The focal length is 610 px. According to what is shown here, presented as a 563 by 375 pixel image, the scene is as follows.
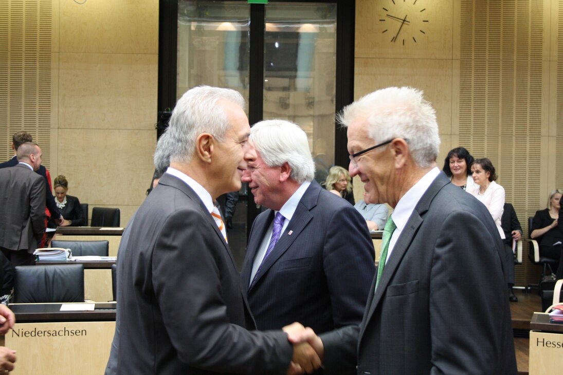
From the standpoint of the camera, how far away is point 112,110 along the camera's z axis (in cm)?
915

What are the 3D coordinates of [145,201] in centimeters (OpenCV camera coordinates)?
(-37, 4, 166)

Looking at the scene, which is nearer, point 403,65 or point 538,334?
point 538,334

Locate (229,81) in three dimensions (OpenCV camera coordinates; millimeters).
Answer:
(-802, -1632, 9422)

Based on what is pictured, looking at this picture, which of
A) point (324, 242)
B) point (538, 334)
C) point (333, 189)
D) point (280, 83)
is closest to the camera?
point (324, 242)

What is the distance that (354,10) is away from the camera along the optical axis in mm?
9336

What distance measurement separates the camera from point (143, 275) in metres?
1.51

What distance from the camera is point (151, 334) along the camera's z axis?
152 centimetres

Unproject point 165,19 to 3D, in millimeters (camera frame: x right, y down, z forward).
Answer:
(-1765, -2561, 9305)

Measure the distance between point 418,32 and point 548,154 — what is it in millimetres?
2715

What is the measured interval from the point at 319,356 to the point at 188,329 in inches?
25.2

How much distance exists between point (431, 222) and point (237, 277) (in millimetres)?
538

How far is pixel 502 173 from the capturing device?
9305 millimetres

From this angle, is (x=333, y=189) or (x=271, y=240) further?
(x=333, y=189)

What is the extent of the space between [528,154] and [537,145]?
0.63 feet

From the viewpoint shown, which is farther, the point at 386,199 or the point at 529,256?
the point at 529,256

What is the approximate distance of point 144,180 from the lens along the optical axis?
30.1 ft

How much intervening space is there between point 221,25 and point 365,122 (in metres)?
8.01

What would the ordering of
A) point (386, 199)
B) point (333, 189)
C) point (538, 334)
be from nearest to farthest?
point (386, 199) < point (538, 334) < point (333, 189)

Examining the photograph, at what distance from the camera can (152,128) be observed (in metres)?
9.15

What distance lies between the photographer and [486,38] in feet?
30.5

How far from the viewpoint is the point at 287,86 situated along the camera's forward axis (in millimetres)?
9461

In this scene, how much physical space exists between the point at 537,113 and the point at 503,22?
1.49 meters
